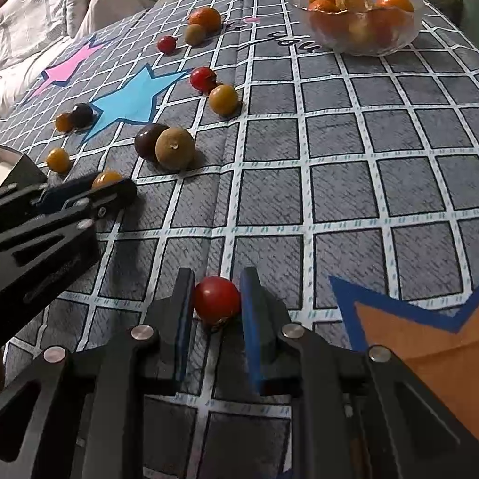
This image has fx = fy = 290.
<question>Which is it in the photo: is the tan round fruit seen at (x=174, y=149) up or down from the small round red tomato-like fruit seen at (x=166, y=45)?</question>
<answer>down</answer>
<question>what's the camera-frame offset from the red cherry tomato seen at (x=215, y=296) to the tan round fruit seen at (x=174, y=149) (left/right, up/down, forward/back)?</question>
<answer>left 2.5 cm / up 6.8 cm / forward 6.5 cm</answer>
<question>To head to the red cherry tomato seen at (x=215, y=296), should the blue star seen at (x=132, y=104) move down or up in the image?</question>
<answer>down</answer>
<question>Which way across the photo must the orange star seen at (x=433, y=343) be dragged so that it reaches the tan round fruit seen at (x=174, y=149)? Answer right or left.</question>
<answer>left</answer>
<question>To reach the orange star seen at (x=433, y=343), which is stationary, would the tan round fruit seen at (x=174, y=149) move closer to the camera or farther from the camera?</question>
<answer>closer</answer>
<question>Is the tan round fruit seen at (x=174, y=149) too wide for a parallel gripper with a 4 cm stroke? Return a boolean.</question>
<answer>false</answer>
<question>I need the small round red tomato-like fruit seen at (x=166, y=45) at the orange star seen at (x=433, y=343). Do I move it left or right in the picture?</question>
<answer>right</answer>
